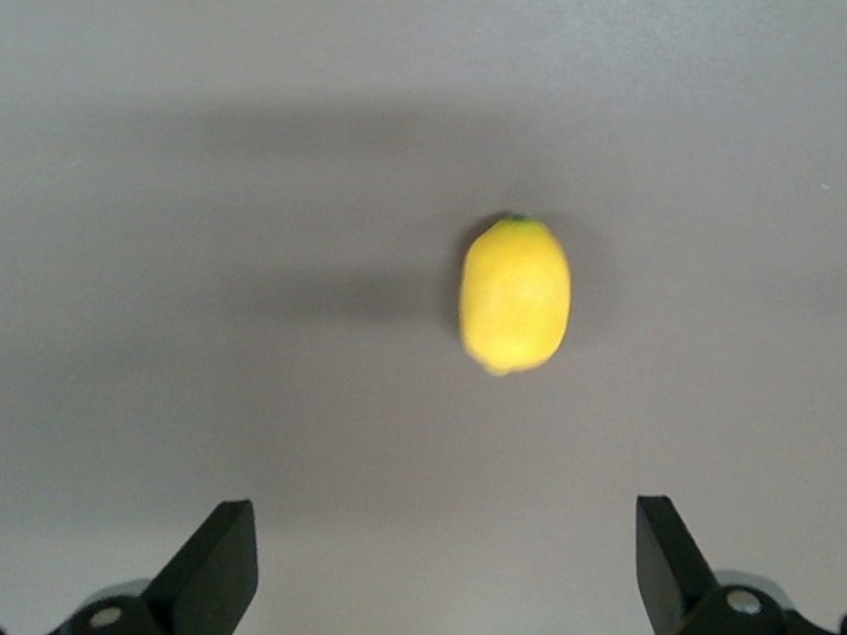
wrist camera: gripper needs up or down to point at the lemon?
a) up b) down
a
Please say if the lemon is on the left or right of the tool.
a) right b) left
a
